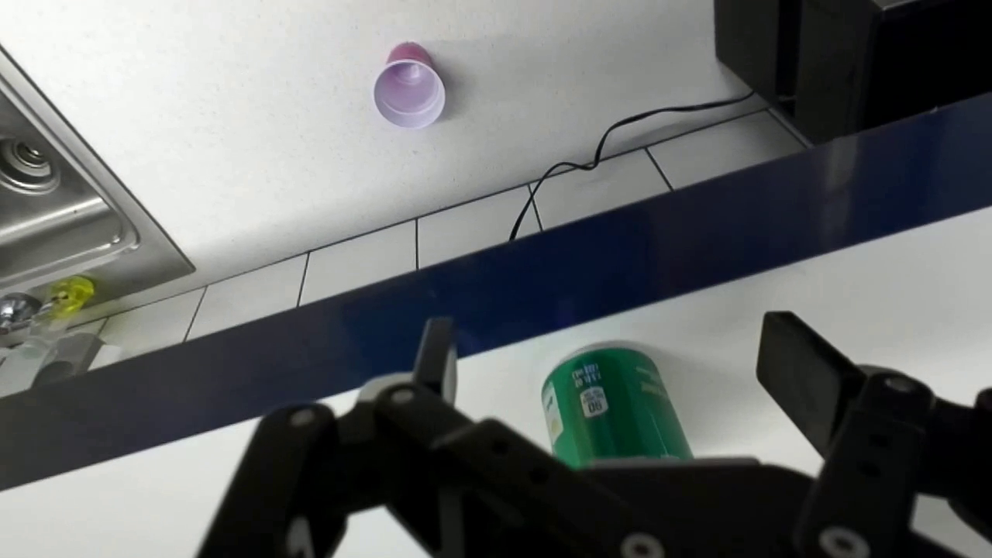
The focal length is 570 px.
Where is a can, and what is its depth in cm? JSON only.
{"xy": [615, 402], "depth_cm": 23.2}
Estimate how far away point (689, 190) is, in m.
0.299
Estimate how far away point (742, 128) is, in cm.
90.3
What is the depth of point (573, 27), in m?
0.804
